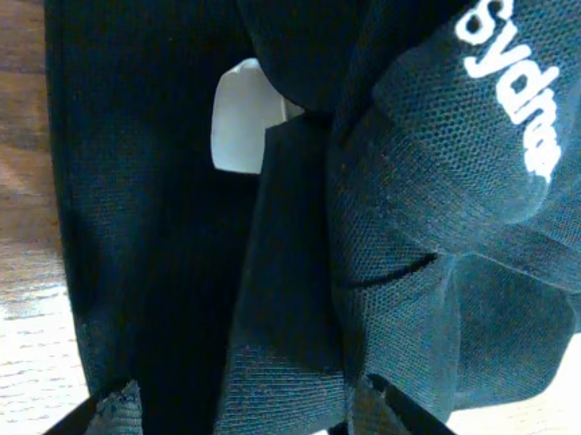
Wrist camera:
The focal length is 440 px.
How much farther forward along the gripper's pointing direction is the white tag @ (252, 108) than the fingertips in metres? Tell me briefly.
About 0.043 metres along the axis.
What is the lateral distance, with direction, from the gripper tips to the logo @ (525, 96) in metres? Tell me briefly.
About 0.047 metres right.
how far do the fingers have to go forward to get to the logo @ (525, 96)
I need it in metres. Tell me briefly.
Approx. 0.005 metres.
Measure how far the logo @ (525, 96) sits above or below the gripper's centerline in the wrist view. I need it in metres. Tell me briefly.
Roughly 0.062 metres up.
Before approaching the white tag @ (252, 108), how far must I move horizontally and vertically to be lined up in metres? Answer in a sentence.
Go 0.002 metres right and 0.054 metres up.
